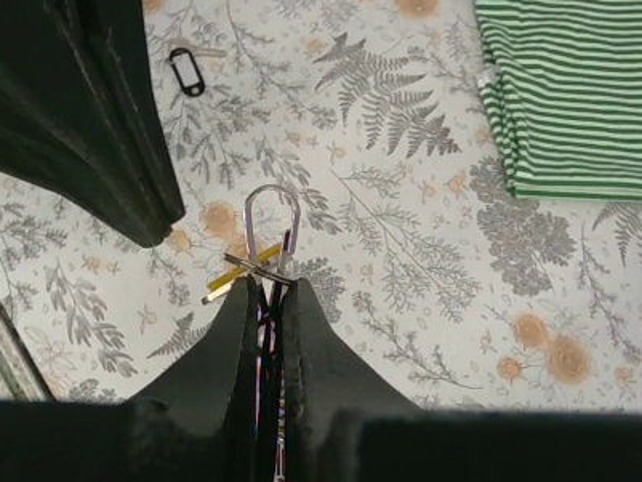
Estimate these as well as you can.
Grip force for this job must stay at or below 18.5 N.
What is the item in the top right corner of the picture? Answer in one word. Cloth
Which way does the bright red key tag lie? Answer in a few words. The key tag is black, not red.
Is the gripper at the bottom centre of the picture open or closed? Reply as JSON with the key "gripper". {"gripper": "closed"}
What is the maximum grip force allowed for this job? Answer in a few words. 18.5 N
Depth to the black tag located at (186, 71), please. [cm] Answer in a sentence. The black tag located at (186, 71) appears at a camera distance of 54.1 cm.
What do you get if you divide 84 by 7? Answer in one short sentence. 84 divided by 7 is 12.
